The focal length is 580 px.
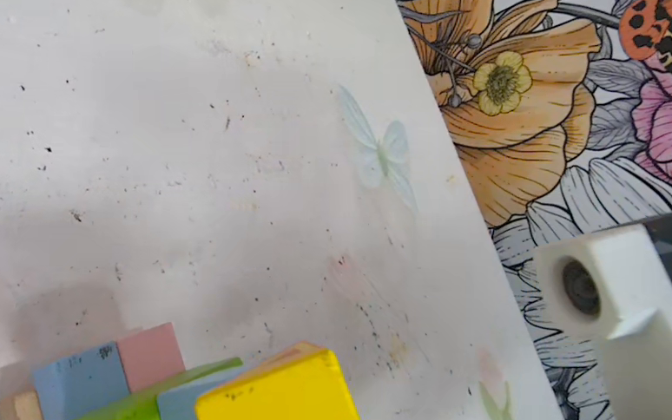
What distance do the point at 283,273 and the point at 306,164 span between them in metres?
0.090

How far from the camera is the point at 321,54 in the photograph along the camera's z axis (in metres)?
0.486

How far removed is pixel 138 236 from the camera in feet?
0.872

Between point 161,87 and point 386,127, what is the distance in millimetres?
262

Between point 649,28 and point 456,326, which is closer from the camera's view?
point 456,326

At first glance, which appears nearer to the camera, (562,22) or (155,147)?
(155,147)

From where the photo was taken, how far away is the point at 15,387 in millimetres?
192

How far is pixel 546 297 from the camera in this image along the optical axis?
243 millimetres

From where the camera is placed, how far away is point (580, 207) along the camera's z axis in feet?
2.330

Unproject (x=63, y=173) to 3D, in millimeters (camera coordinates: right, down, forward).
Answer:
(-121, -16, 240)

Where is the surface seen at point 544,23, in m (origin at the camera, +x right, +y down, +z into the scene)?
(0.205, -0.184, 0.706)

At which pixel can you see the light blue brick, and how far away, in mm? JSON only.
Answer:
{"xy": [68, 397], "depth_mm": 178}

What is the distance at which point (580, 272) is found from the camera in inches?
9.05

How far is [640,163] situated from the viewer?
682 millimetres

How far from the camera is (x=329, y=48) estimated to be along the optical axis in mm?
500

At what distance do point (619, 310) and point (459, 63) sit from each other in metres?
0.568

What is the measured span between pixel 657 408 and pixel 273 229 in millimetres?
196

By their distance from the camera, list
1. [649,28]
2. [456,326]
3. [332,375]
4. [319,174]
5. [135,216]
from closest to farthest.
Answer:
[332,375] < [135,216] < [319,174] < [456,326] < [649,28]
